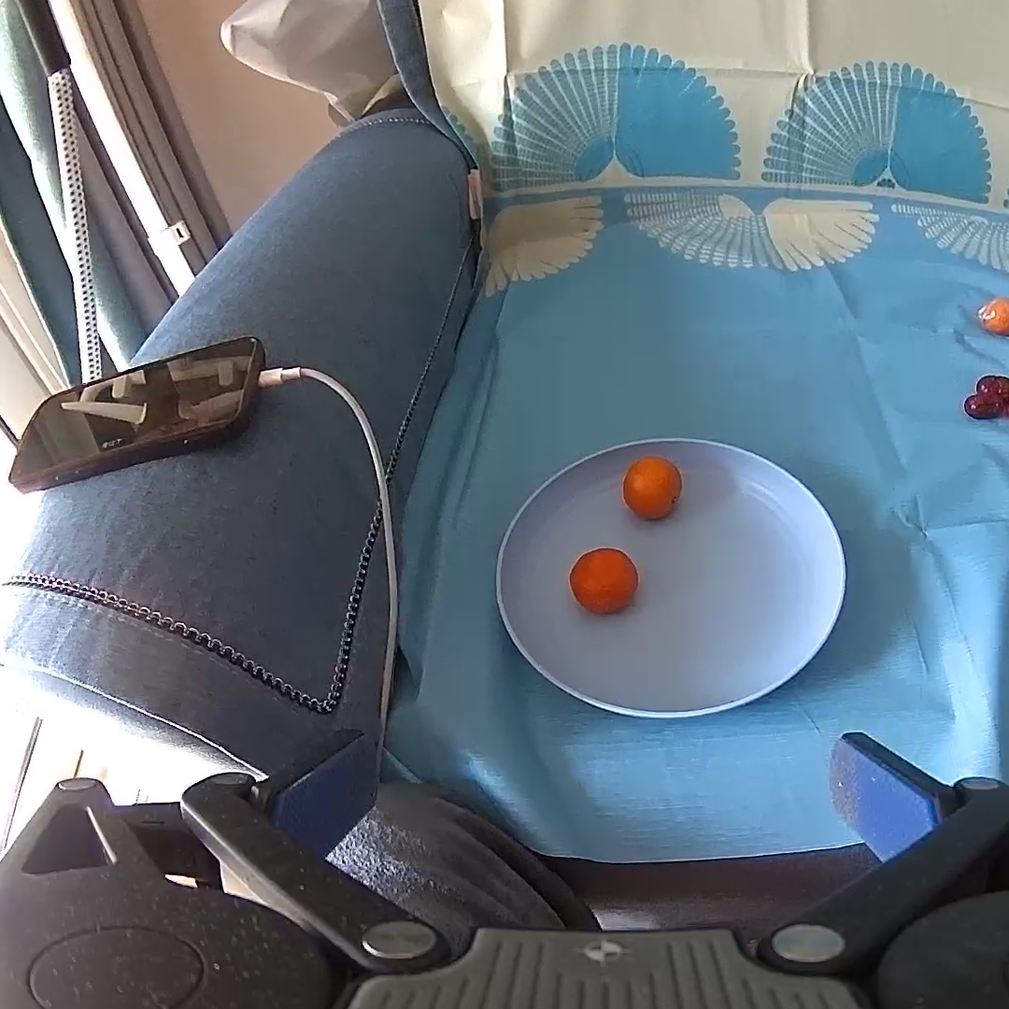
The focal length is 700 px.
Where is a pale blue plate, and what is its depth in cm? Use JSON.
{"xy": [751, 638], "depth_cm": 38.1}
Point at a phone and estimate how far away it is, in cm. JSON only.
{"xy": [139, 414], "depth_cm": 30.7}
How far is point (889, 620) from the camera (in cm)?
38.6
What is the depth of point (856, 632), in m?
0.384
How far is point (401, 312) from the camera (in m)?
0.479
